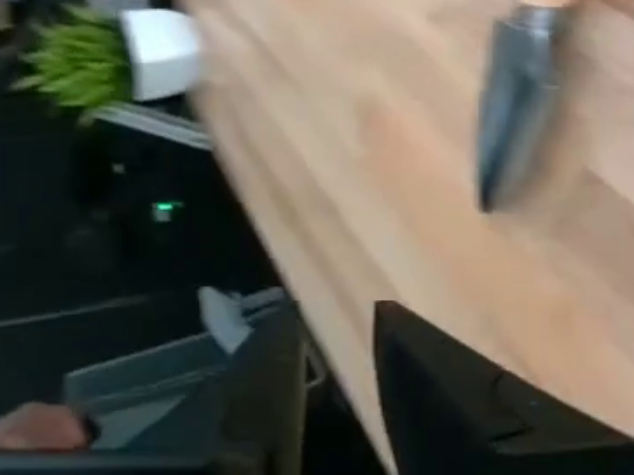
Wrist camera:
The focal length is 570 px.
Depth check: is pixel (x=137, y=358) in front of pixel (x=421, y=289) from the camera's point of view?
=> Nope
Which of pixel (x=556, y=107) and pixel (x=446, y=184) is the camera farther from?
=> Farther: pixel (x=446, y=184)
How far from pixel (x=446, y=184) is pixel (x=182, y=390), in centimetres?
=> Roughly 116.1 cm in a straight line.
